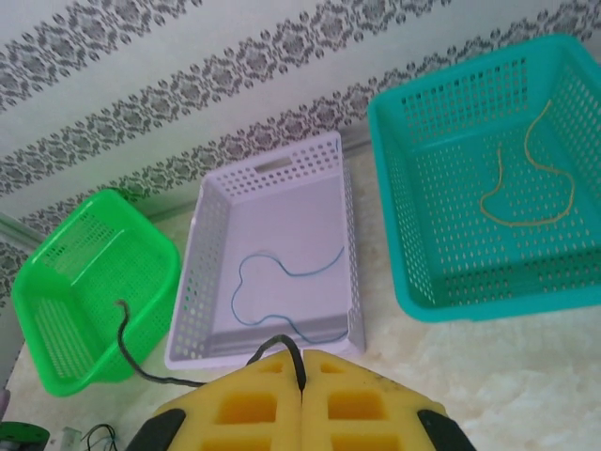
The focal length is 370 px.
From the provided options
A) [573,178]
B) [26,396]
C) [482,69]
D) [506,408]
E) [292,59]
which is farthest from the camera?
[26,396]

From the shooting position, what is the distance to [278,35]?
0.514 meters

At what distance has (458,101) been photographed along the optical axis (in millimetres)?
532

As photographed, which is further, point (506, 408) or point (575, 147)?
point (575, 147)

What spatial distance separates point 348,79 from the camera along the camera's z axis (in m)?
0.573

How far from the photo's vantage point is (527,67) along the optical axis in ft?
1.602

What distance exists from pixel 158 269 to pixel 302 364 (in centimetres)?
66.6

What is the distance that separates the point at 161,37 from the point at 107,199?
357mm

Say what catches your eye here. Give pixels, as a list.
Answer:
- long dark cable (298,361)

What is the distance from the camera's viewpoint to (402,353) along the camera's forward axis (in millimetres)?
437

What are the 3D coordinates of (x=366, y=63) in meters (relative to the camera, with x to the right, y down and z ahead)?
(0.099, -0.249, 0.552)

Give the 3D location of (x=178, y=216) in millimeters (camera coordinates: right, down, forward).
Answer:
(-251, -27, 760)

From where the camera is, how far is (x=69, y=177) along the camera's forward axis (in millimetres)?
725

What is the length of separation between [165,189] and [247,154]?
0.657ft

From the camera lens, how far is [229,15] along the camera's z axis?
0.491 m

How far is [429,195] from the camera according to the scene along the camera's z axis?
53.1 cm

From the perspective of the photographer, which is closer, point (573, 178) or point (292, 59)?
point (573, 178)

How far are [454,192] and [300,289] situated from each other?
10.24 inches
